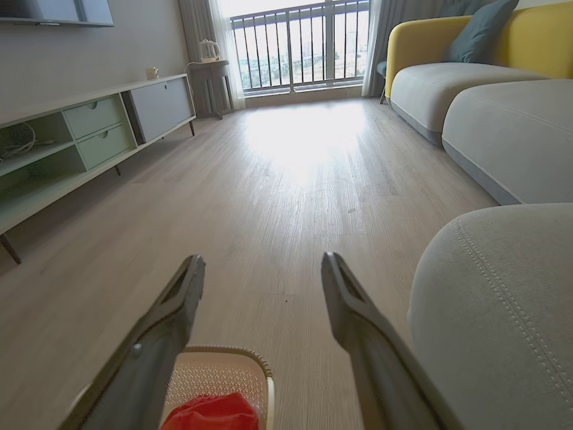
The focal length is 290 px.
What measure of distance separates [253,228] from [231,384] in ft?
2.26

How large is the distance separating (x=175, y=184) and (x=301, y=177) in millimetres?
697

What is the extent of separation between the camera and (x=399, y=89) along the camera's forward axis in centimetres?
218.0

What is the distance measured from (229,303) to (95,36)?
197.5cm

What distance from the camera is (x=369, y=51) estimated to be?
3.05m

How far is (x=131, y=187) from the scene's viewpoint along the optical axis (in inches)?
63.70

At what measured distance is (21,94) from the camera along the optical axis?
1.28 m

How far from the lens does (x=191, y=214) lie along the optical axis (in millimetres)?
1271

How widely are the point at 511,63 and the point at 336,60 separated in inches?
76.71

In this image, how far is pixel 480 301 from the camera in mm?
352

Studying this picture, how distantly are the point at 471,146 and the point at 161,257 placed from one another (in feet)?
4.06

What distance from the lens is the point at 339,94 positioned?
129.66 inches

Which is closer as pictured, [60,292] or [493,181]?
[60,292]

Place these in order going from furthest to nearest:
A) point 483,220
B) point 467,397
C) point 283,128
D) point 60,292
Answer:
point 283,128 > point 60,292 > point 483,220 > point 467,397

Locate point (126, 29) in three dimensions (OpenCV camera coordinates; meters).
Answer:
(-1.166, -1.356, 2.017)

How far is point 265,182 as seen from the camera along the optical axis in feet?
4.88

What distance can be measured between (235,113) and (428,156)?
2310mm

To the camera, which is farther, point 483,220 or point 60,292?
point 60,292

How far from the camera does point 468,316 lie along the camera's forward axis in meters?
0.36

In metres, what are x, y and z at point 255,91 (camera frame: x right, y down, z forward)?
(-0.370, -1.450, 3.433)

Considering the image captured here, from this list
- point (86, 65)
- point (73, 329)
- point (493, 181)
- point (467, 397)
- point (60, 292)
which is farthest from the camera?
point (86, 65)

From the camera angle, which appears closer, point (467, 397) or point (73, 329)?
point (467, 397)

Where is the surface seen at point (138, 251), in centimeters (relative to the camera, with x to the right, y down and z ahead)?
(-55.2, 13.5, 105.2)
